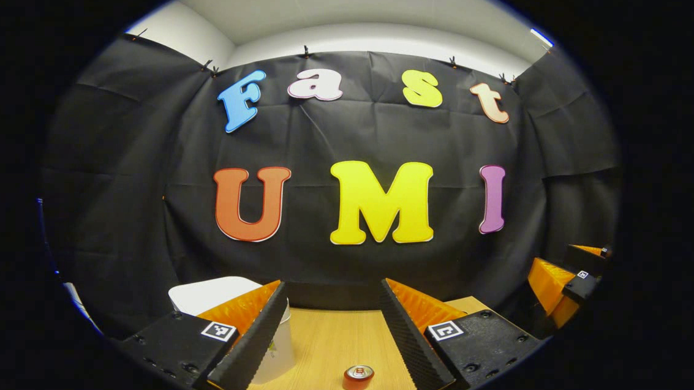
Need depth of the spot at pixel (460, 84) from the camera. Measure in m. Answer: roughly 0.68 m
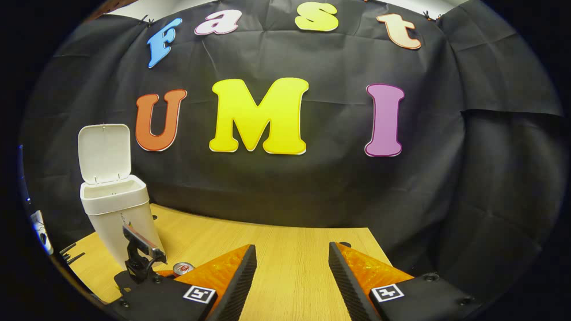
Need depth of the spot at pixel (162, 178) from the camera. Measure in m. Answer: roughly 0.72 m
